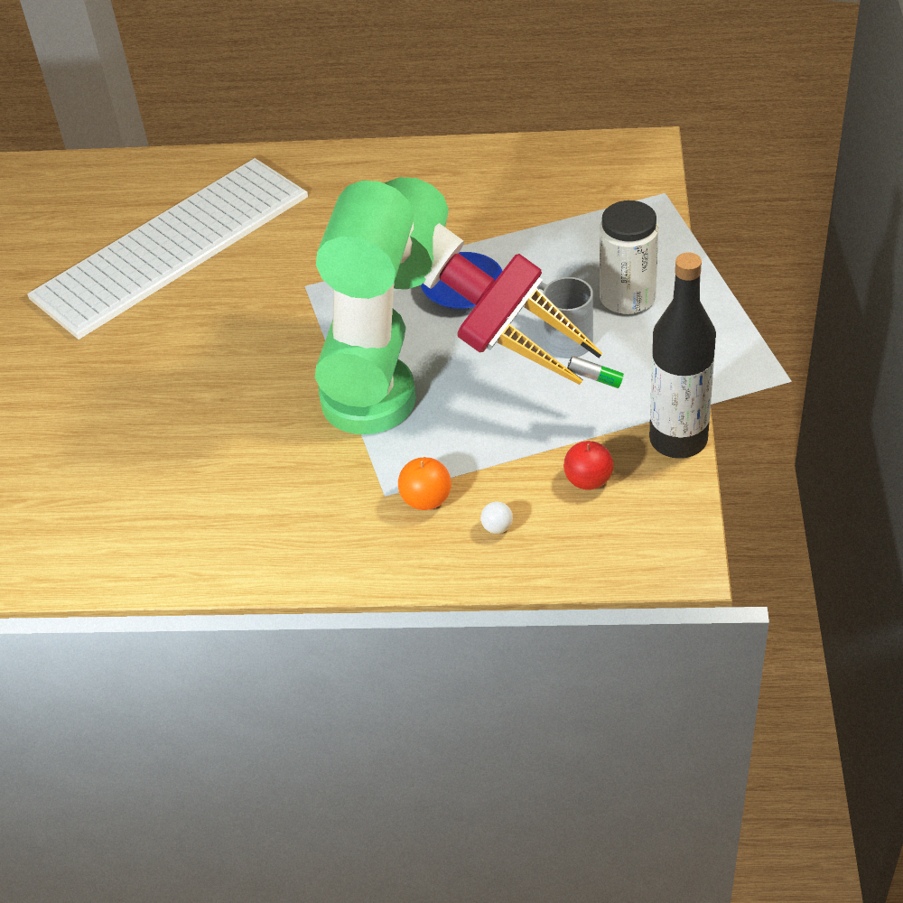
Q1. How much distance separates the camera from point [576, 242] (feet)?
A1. 7.5 feet

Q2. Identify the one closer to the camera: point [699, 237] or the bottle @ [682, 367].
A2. the bottle @ [682, 367]

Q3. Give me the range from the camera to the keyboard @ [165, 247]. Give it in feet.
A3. 7.7 feet

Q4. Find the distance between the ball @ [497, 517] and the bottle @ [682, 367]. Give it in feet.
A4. 1.0 feet

